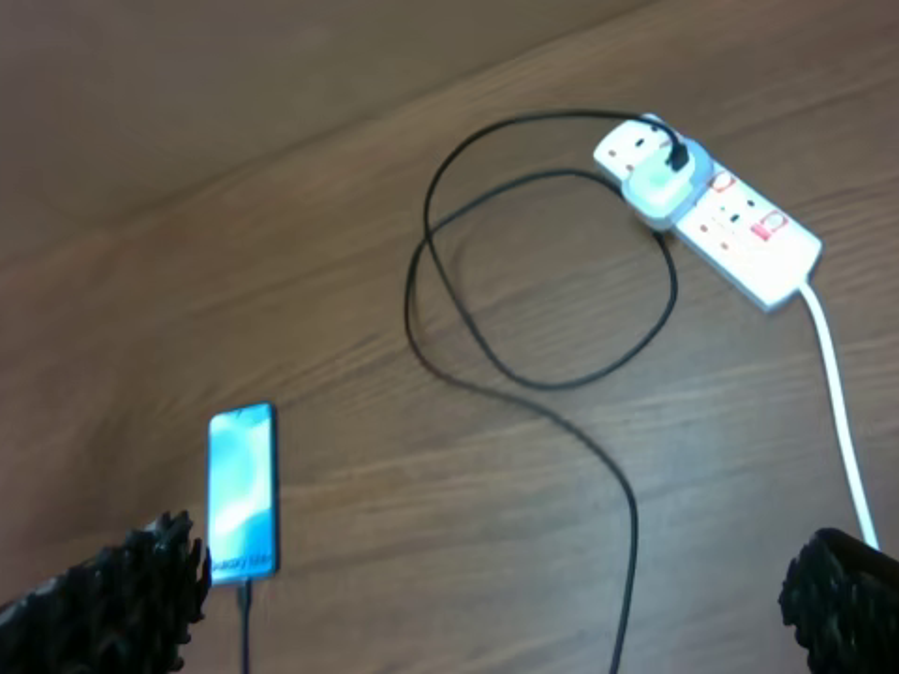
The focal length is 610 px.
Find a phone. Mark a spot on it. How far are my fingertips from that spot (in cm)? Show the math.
Where the fingertips would meet: at (508, 557), depth ≈ 9.5 cm
Phone: at (242, 429), depth ≈ 58.9 cm
Forward = object depth − fingertip depth = 58.9 − 9.5 = 49.4 cm
Right of the fingertips ≈ -25.9 cm
Down from the fingertips ≈ 5.8 cm
Straight-line distance = √(forward² + right² + down²) = √(49.4² + (-25.9)² + 5.8²) = 56.1 cm
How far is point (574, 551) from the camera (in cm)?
46.8
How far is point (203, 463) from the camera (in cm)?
60.0
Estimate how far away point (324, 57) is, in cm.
59.0
